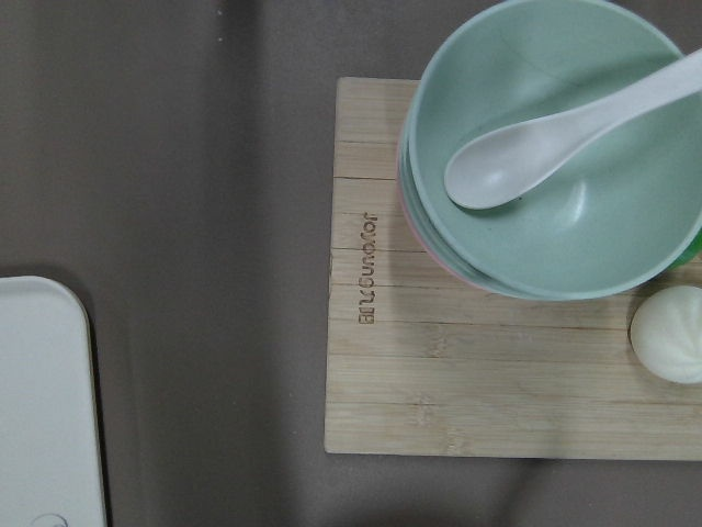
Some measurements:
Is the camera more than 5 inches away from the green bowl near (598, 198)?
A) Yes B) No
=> A
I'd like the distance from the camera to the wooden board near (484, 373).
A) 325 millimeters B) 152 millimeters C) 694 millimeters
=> A
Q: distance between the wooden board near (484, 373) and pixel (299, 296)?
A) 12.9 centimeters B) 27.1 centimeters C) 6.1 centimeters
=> A
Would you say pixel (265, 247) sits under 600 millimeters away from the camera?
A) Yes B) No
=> A
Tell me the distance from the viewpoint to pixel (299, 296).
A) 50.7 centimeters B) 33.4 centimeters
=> B
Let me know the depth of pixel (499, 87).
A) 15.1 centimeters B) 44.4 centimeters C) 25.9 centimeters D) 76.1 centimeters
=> C
